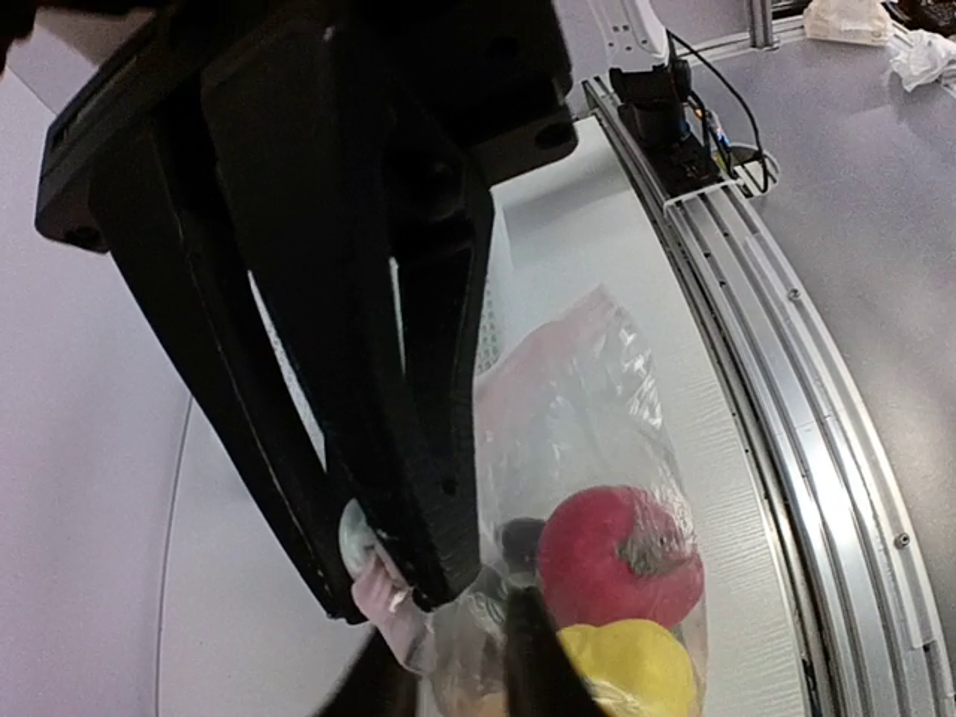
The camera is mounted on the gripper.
Looking at this frame, how far are the fingertips from the pepper at (631, 675) in metres? 0.111m
